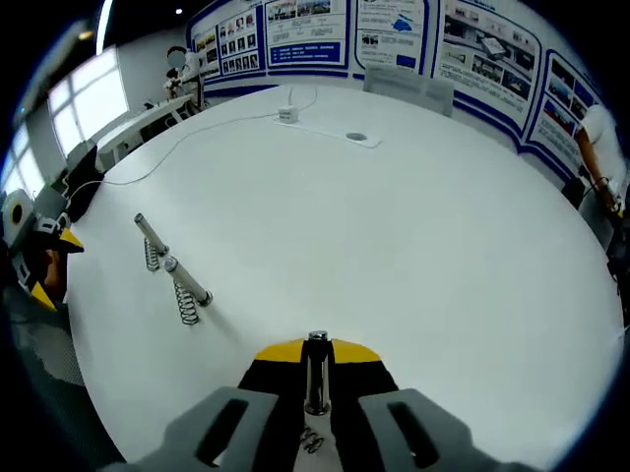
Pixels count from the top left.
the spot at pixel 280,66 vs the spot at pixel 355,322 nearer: The spot at pixel 355,322.
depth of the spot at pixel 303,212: 22.7 cm.
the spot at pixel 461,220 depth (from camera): 22.5 cm.
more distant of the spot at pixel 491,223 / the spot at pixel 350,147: The spot at pixel 350,147.
